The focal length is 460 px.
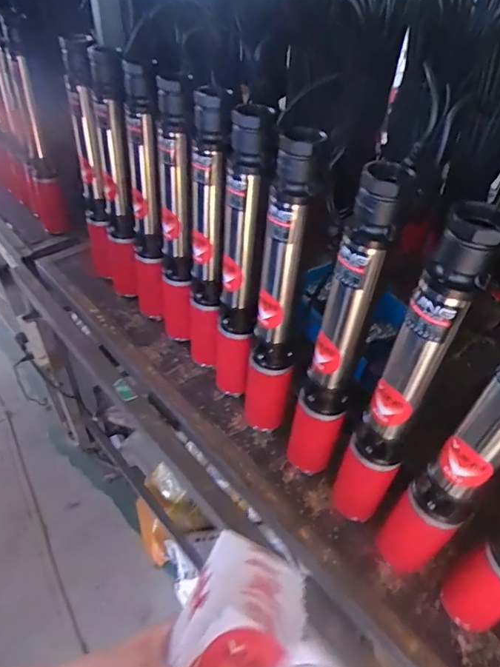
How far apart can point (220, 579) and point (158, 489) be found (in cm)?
119.5

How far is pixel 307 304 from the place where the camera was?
77.5 centimetres

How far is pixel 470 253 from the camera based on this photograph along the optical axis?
0.416 metres

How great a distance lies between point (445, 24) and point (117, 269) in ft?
2.719

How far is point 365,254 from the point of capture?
0.506 m

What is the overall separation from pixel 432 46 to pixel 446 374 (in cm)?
73.0

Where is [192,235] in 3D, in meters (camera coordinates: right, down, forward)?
(-0.099, -0.168, 0.777)

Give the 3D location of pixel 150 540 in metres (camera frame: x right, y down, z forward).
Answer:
(-0.315, 0.656, 1.451)

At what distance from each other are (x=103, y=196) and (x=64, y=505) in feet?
3.714

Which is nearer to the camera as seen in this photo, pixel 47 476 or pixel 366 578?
pixel 366 578

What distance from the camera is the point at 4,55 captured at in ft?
3.523

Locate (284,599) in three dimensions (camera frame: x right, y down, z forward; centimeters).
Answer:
(2.5, 19.5, 34.0)

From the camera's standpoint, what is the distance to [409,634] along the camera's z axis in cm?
64.0

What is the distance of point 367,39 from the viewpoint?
0.603 m

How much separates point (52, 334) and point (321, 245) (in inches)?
31.24

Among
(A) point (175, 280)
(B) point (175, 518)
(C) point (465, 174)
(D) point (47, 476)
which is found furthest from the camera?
(D) point (47, 476)

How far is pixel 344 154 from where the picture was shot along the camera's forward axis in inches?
28.42

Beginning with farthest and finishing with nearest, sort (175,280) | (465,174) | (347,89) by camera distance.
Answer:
1. (175,280)
2. (347,89)
3. (465,174)

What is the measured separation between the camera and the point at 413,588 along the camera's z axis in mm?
684

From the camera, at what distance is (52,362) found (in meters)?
1.362

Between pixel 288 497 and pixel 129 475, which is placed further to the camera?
pixel 129 475

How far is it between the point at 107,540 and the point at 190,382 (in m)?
0.874

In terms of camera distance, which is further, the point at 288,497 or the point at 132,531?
the point at 132,531
